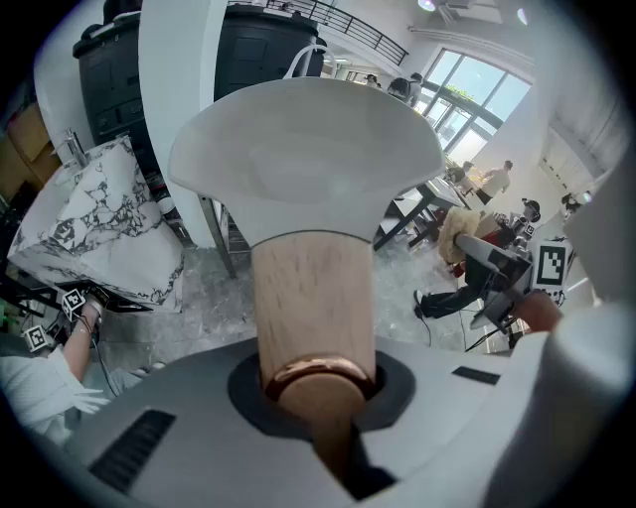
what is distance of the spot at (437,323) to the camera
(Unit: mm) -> around 1319 mm
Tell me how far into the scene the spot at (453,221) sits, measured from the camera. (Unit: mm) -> around 194 mm
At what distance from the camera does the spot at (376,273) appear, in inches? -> around 52.6 in
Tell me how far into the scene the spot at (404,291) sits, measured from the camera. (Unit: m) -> around 1.366 m
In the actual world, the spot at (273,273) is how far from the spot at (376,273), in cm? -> around 140.2 cm
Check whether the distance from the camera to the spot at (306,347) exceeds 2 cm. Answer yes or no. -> yes
